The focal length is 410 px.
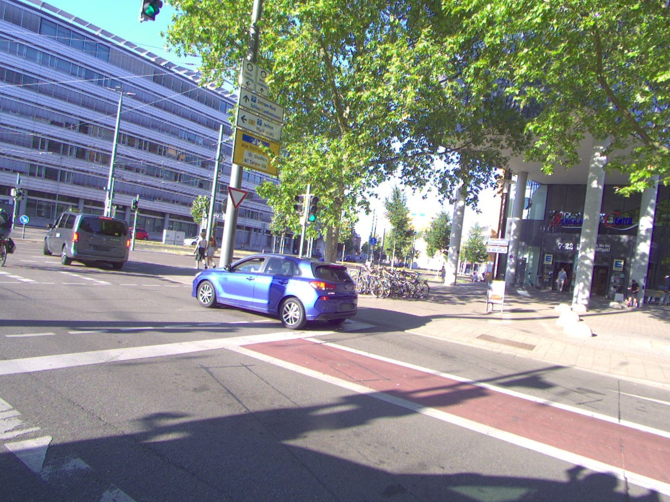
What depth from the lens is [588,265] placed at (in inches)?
864

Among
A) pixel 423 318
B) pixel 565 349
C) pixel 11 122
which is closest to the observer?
pixel 565 349

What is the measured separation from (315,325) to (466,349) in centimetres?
332

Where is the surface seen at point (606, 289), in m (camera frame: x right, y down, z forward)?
(24.19, 3.29, 35.40)

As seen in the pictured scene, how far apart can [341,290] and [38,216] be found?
63682 mm

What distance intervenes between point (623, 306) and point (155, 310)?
2744 cm

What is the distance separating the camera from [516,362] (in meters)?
7.75

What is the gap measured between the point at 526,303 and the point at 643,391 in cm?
1703

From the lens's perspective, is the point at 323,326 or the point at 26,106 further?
the point at 26,106

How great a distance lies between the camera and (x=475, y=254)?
52615 mm

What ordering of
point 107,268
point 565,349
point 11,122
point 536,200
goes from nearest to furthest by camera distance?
point 565,349, point 107,268, point 536,200, point 11,122

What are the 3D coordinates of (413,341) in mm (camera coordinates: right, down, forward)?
(1677, 1852, 8681)

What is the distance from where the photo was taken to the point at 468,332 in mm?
10134

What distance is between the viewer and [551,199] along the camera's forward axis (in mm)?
37156

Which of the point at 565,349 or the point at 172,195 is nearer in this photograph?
the point at 565,349

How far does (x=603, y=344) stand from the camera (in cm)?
1041

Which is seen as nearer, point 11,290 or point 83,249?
point 11,290

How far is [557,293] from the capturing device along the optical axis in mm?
31579

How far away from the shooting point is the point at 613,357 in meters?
8.70

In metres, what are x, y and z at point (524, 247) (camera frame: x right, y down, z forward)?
(18.26, -0.32, 38.66)

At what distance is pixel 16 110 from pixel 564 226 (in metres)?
61.2

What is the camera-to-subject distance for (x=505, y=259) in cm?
3890

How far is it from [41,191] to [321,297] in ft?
190
